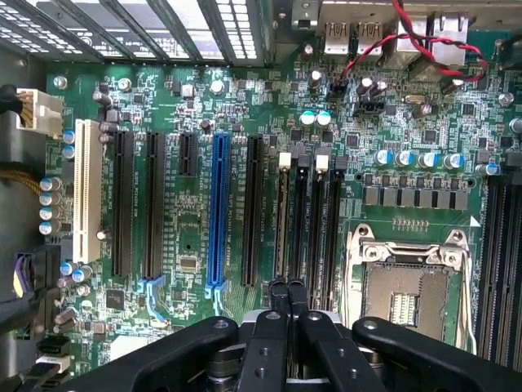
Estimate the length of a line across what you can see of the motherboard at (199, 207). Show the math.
Physical span: about 27.1 cm
Edges: (42, 216), (487, 191)
Span in the image = sqrt((487 - 42)^2 + (216 - 191)^2) = 446 px
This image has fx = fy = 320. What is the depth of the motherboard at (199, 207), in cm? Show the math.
Depth = focal length * physical span / span in the image = 320 * 27.1 / 446 = 19.4 cm
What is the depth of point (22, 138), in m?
0.195
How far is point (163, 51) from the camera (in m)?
0.181
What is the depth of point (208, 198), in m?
0.200
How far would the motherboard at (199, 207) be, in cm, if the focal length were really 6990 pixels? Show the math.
Depth = focal length * physical span / span in the image = 6990 * 27.1 / 446 = 424.7 cm
